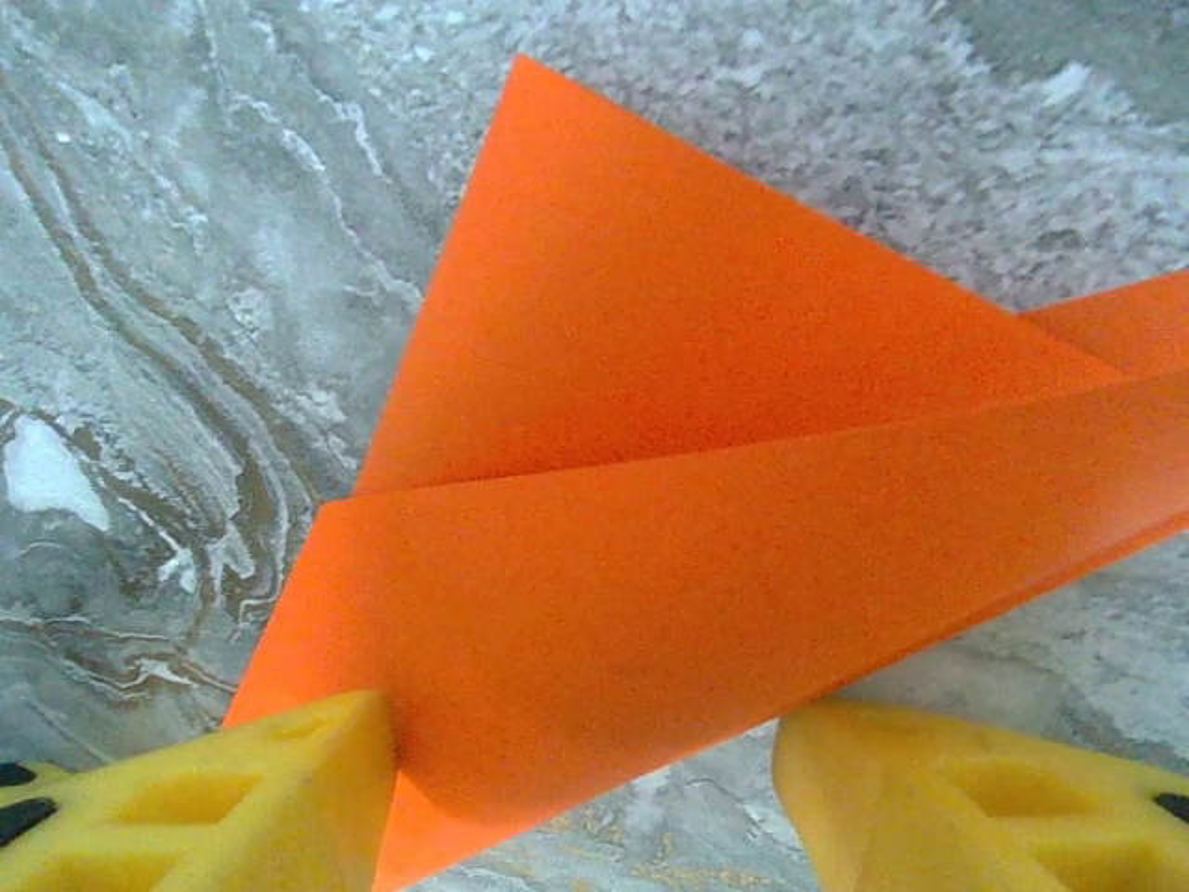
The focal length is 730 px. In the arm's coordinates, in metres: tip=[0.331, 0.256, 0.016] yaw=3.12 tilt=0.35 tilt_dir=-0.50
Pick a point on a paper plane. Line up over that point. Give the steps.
Paper plane: pixel (706, 558)
Where the gripper would land: (605, 721)
Gap right in the picture ≈ 0.013 m
Gap up in the picture ≈ 0.026 m
Picture right, in the arm's axes = (cos(yaw), sin(yaw)) = (cos(3.12), sin(3.12)) = (-1.000, 0.022)
Picture up, in the arm's axes = (-sin(yaw), cos(yaw)) = (-0.022, -1.000)
Move = gap right × picture right + gap up × picture up = 0.013 × (-1.000, 0.022) + 0.026 × (-0.022, -1.000) = (-0.014, -0.026) m
Target = tip + move = (0.331, 0.256) + (-0.014, -0.026) = (0.317, 0.230) m
Length of the move = √((-0.014)² + (-0.026)²) = 0.030 m
Lined up to begin with (within 0.02 m)? 0.030 ≥ 0.02, so no
